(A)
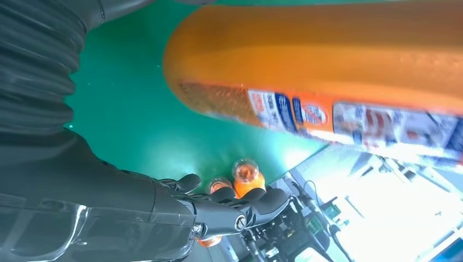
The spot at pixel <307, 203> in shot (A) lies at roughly 1670 mm from the camera.
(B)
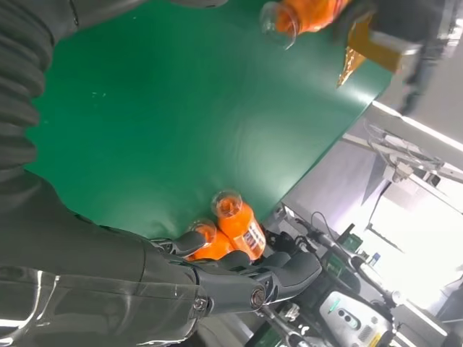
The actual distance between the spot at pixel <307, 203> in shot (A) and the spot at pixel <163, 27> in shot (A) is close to 1665 mm.
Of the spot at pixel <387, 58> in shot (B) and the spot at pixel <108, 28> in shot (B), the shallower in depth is the spot at pixel <108, 28> in shot (B).
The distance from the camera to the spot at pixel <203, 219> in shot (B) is 610 mm.
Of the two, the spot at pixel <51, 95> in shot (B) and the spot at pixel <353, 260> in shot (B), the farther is the spot at pixel <353, 260> in shot (B).
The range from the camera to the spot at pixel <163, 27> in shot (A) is 251 mm.
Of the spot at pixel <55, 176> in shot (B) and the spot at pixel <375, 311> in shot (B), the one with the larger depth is the spot at pixel <375, 311> in shot (B).
